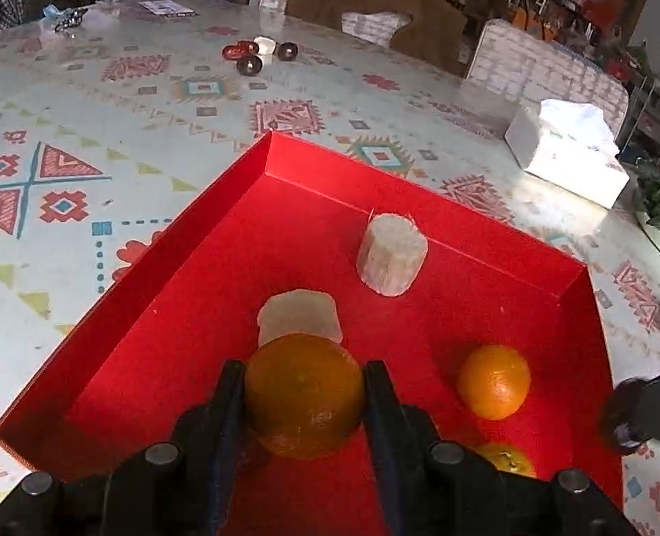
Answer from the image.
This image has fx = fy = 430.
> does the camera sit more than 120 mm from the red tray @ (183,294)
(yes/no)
yes
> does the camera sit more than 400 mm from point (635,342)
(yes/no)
no
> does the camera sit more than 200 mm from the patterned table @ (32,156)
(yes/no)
yes
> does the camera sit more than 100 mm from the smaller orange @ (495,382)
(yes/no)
yes
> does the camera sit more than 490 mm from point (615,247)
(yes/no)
no
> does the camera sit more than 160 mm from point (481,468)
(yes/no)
no
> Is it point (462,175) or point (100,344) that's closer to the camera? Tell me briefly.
Point (100,344) sits closer.
